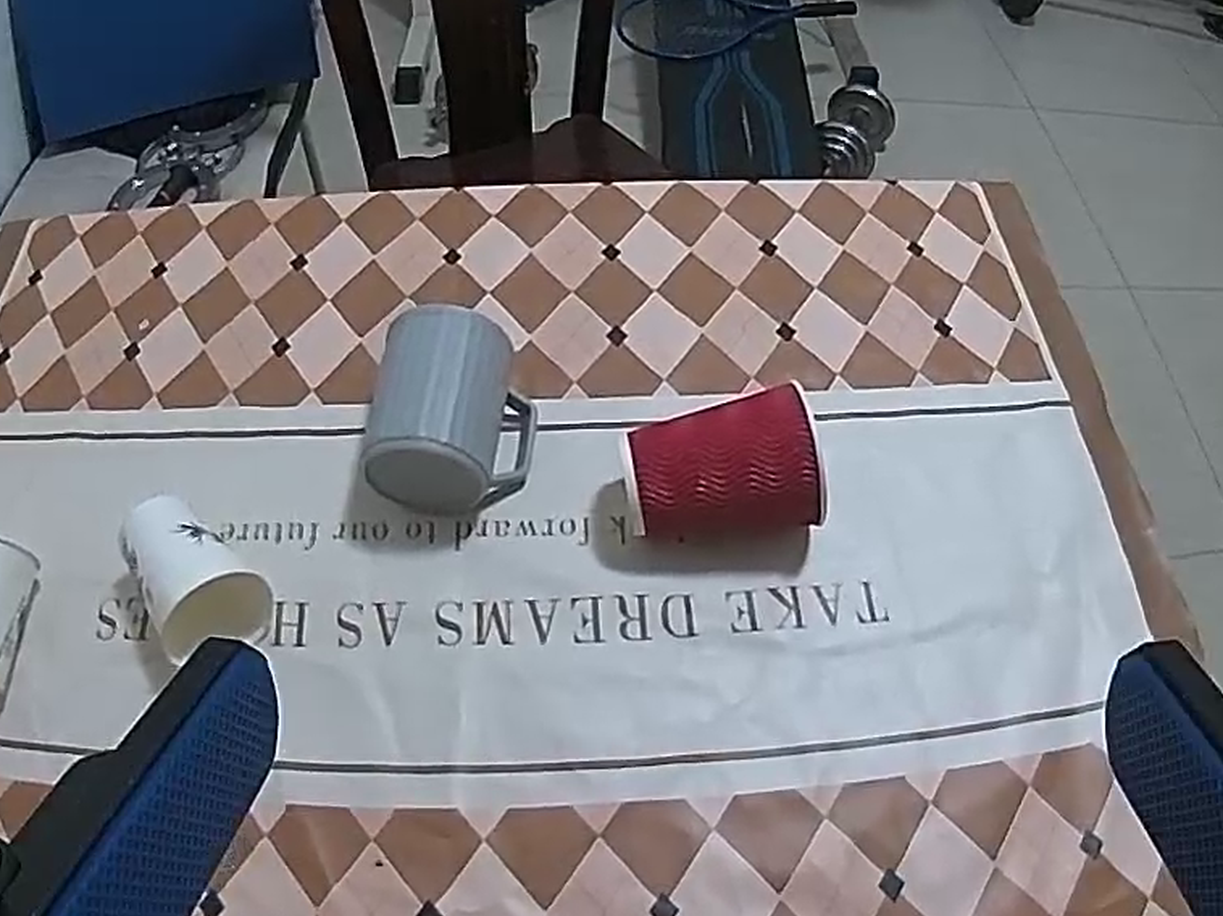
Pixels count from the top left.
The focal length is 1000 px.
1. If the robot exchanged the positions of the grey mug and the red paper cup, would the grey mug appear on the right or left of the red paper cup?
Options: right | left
right
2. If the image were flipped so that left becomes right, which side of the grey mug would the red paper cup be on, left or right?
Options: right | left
left
